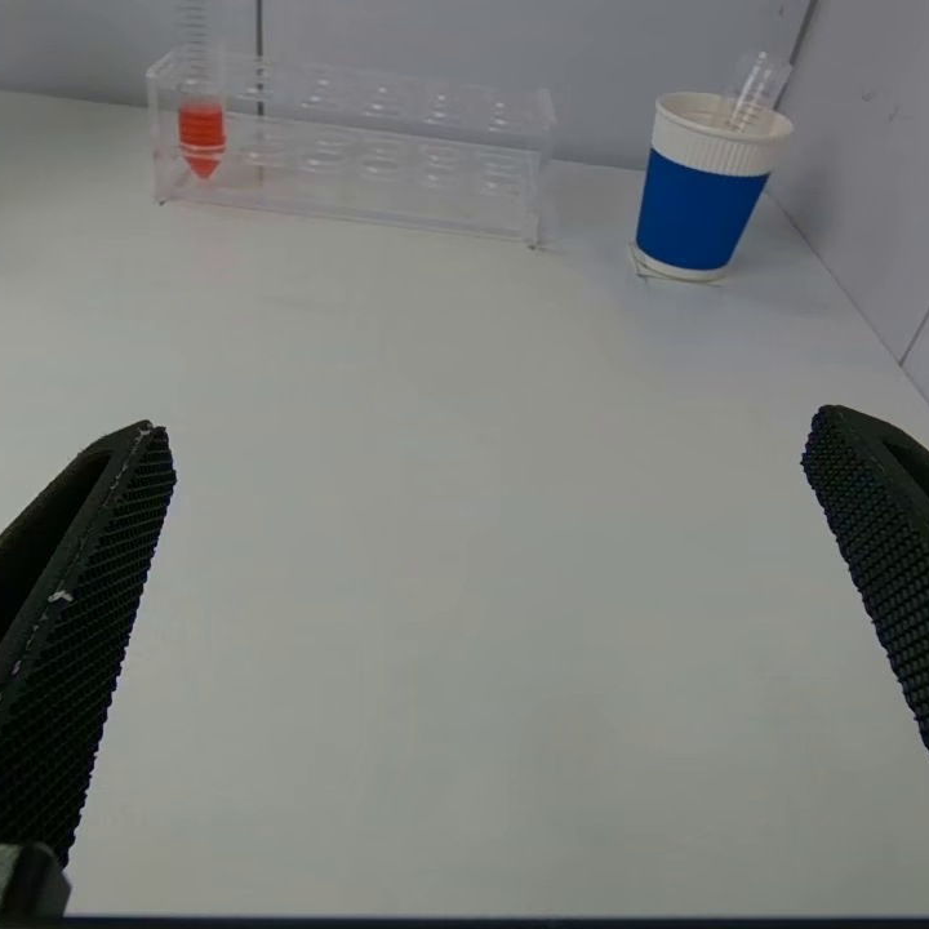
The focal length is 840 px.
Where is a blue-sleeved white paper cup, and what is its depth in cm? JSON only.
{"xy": [712, 163], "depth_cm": 45.4}
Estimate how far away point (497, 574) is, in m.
0.296
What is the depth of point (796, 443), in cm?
38.2
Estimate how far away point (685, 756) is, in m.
0.246
